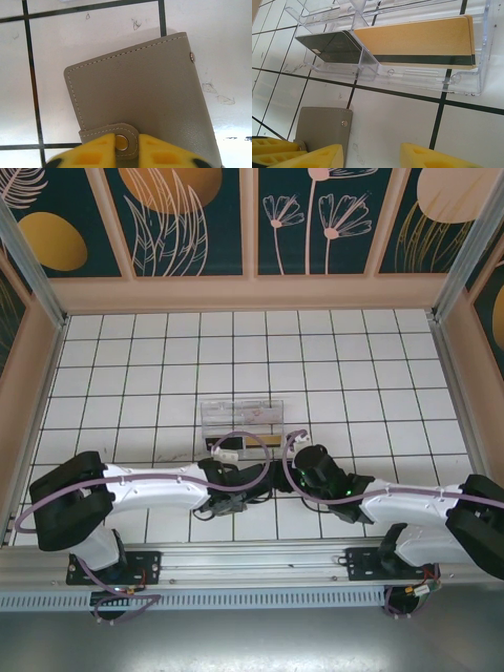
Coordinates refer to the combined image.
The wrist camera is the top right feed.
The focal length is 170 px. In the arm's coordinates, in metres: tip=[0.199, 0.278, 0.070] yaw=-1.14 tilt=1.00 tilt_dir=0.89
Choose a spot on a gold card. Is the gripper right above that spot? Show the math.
Gold card: at (419, 39)
Where the gripper would land: (413, 153)
Gap right in the image ≈ 0.031 m
Gap up in the image ≈ 0.074 m
Image right, in the arm's axes = (cos(yaw), sin(yaw)) = (cos(-1.14), sin(-1.14)) = (0.418, -0.909)
Image up, in the arm's axes = (-sin(yaw), cos(yaw)) = (0.909, 0.418)
Move = gap right × image right + gap up × image up = 0.031 × (0.418, -0.909) + 0.074 × (0.909, 0.418) = (0.080, 0.003) m
Target = tip + move = (0.199, 0.278) + (0.080, 0.003) = (0.279, 0.281) m
Distance to move = √(0.080² + 0.003²) = 0.080 m
Lined up (within 0.02 m)? 0.080 ≥ 0.02, so no
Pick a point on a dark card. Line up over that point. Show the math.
Dark card: at (330, 46)
Where the gripper would land: (413, 153)
Gap right in the image ≈ -0.065 m
Gap up in the image ≈ 0.112 m
Image right, in the arm's axes = (cos(yaw), sin(yaw)) = (cos(-1.14), sin(-1.14)) = (0.418, -0.909)
Image up, in the arm's axes = (-sin(yaw), cos(yaw)) = (0.909, 0.418)
Move = gap right × image right + gap up × image up = -0.065 × (0.418, -0.909) + 0.112 × (0.909, 0.418) = (0.075, 0.106) m
Target = tip + move = (0.199, 0.278) + (0.075, 0.106) = (0.274, 0.384) m
Distance to move = √(0.075² + 0.106²) = 0.130 m
Lined up before moving (within 0.02 m)? 0.130 ≥ 0.02, so no
